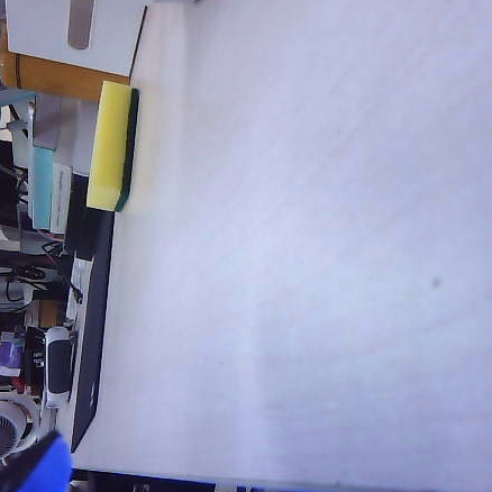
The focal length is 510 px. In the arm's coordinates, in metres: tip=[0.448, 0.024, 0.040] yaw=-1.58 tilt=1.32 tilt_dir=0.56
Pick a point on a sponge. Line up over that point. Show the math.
Sponge: at (114, 151)
Spot straight below the gripper: (292, 436)
Error right in the image ≈ -0.332 m
Error up in the image ≈ 0.242 m
Image right, in the arm's axes = (cos(yaw), sin(yaw)) = (cos(-1.58), sin(-1.58)) = (-0.009, -1.000)
Image up, in the arm's axes = (-sin(yaw), cos(yaw)) = (1.000, -0.009)
Move = error right · image right + error up · image up = -0.332 · (-0.009, -1.000) + 0.242 · (1.000, -0.009) = (0.245, 0.330) m
Goal = tip + move = (0.448, 0.024) + (0.245, 0.330) = (0.693, 0.354) m
Length of the move = √(0.245² + 0.330²) = 0.411 m
Lined up already (within 0.02 m)? 0.411 ≥ 0.02, so no
